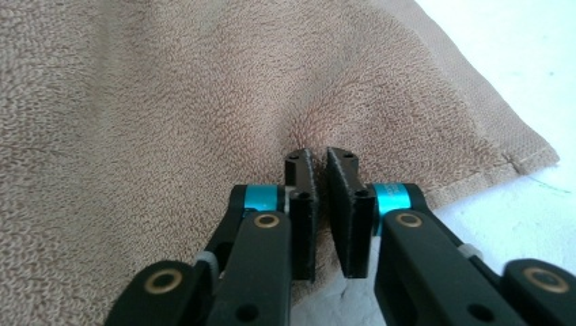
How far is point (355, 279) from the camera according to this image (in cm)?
8.5

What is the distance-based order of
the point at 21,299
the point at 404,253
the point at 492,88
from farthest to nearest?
the point at 492,88, the point at 21,299, the point at 404,253

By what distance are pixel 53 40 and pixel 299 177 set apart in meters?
0.13

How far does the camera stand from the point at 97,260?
9.2 centimetres

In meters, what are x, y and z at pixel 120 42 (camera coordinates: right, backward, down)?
(-0.078, -0.136, -0.056)

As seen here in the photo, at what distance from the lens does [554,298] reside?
0.05 metres

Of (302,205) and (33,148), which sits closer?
(302,205)

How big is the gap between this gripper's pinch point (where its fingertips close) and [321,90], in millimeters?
38

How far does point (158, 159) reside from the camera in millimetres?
105

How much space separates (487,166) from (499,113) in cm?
2.1

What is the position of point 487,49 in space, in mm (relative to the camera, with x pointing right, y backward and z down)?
(87, -127, -50)

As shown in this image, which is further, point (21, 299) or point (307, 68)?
point (307, 68)

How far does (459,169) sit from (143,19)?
6.04 inches

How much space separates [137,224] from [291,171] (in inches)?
2.10

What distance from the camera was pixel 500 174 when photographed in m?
0.09

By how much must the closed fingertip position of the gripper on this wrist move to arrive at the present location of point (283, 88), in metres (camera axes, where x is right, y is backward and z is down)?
(-0.010, -0.007, -0.039)

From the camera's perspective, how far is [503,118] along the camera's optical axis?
0.325ft

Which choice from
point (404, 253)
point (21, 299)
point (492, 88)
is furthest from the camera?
point (492, 88)

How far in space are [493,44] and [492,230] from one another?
0.08 m

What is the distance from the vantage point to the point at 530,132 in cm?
9.9

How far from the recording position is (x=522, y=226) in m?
0.10

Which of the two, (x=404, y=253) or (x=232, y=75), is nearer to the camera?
(x=404, y=253)

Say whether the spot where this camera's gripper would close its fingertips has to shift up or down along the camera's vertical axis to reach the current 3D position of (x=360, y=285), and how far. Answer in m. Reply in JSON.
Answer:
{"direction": "down", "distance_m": 0.027}

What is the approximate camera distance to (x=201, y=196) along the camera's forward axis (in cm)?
9.9

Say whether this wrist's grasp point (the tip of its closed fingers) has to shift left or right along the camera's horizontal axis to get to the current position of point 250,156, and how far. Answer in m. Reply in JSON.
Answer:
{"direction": "left", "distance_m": 0.022}

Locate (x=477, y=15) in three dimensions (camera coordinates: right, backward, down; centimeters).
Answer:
(8.7, -13.3, -6.7)

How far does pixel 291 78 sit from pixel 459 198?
0.08 meters
